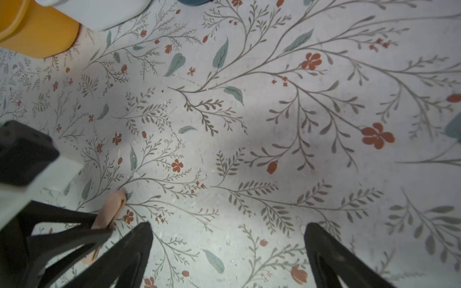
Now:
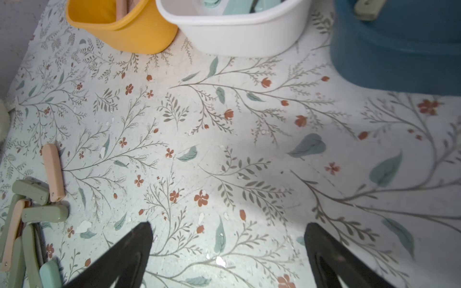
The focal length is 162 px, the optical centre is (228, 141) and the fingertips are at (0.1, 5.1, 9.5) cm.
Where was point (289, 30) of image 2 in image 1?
out of view
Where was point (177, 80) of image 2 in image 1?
[86, 61]
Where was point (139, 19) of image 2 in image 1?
[30, 19]
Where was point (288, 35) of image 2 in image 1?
out of view
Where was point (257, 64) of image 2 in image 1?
[136, 23]
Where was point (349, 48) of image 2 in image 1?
out of view
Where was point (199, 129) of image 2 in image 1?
[107, 90]
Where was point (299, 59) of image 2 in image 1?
[160, 5]
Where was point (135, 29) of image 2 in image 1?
[33, 29]
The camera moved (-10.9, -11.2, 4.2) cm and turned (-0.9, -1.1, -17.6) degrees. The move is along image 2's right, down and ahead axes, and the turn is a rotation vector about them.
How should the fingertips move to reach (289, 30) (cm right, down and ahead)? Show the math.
Match in image 1: out of view, so can't triangulate
Depth by eye ≈ 15.0 cm
Right of the camera ≈ 5.7 cm
Down from the camera ≈ -9.6 cm
From the fingertips = (right, down, depth) - fingertips = (5.7, -9.6, 15.0) - (0.1, 5.1, 9.5) = (5.6, -14.7, 5.5) cm
Between the fingers? no
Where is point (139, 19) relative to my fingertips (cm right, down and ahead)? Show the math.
Match in image 1: (30, 19)
Lens distortion: small, but non-square pixels can throw off triangulation
Depth by eye ≈ 18.9 cm
Right of the camera ≈ -10.4 cm
Down from the camera ≈ -13.3 cm
From the fingertips = (right, down, depth) - fingertips = (-10.4, -13.3, 18.9) - (0.1, 5.1, 9.5) = (-10.5, -18.4, 9.4) cm
Between the fingers? no
